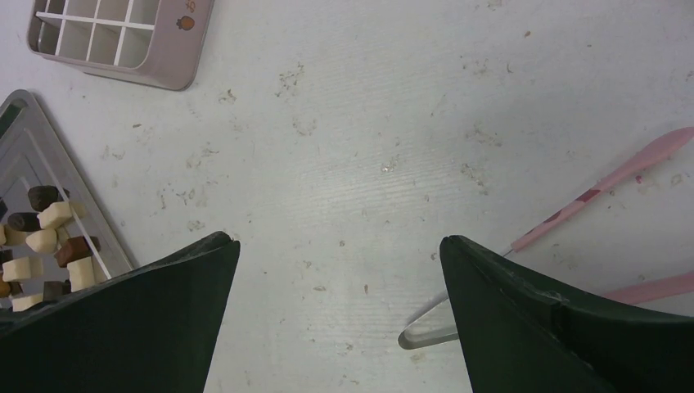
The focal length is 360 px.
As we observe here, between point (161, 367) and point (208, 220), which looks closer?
point (161, 367)

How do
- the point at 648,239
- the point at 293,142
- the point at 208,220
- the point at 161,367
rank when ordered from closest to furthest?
the point at 161,367 < the point at 648,239 < the point at 293,142 < the point at 208,220

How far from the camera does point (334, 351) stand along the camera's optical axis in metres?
0.303

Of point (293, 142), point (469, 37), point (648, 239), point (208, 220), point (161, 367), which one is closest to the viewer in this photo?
point (161, 367)

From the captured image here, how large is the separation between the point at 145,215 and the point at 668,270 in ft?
1.493

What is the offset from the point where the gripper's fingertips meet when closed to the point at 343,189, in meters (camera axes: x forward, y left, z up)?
(0.160, -0.002, 0.024)

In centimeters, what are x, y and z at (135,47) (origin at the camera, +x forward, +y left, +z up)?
(34.8, 20.7, 14.7)

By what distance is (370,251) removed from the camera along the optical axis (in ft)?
0.977

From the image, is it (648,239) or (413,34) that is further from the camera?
(413,34)

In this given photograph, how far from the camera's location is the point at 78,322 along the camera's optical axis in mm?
62

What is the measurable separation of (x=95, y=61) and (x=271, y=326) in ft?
1.046

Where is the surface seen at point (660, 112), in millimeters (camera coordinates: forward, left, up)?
(237, -214, 56)

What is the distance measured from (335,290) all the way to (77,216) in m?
0.333

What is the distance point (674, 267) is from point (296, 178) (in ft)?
0.930

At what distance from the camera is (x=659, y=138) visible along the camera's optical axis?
0.235m

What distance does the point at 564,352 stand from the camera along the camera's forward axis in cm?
6.7

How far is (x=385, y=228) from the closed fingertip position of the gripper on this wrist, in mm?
150

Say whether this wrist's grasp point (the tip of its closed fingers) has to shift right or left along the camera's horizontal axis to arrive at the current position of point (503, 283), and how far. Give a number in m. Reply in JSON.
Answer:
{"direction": "right", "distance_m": 0.045}

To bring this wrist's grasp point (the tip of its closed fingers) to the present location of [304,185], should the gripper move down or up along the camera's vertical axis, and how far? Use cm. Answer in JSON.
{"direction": "up", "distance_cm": 2.8}

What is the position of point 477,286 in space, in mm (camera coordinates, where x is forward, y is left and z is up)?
(110, -41, -28)

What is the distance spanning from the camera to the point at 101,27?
0.354 meters

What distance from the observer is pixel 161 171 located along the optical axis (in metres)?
0.378

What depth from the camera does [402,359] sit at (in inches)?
11.18

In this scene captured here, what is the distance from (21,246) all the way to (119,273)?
0.173 meters

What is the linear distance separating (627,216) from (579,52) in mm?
121

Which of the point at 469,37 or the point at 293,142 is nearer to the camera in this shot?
the point at 469,37

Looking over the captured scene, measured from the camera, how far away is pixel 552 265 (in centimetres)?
25.3
